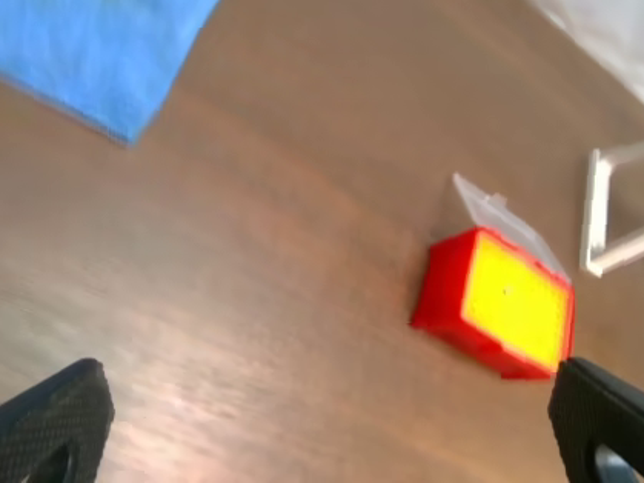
Operator: Which horizontal and vertical shift centers the end effector on the cloth seen at 54,6?
Robot: 199 millimetres to the left, 46 millimetres up
Operator: Say whether the tip box seen at 498,303 is less than 450 millimetres from the pincer tips. Return a boolean.
Robot: true
Operator: If the end effector travels 190 millimetres straight along where it's pointed, does it stop short of the cloth seen at 54,6? Return a boolean.
Robot: true
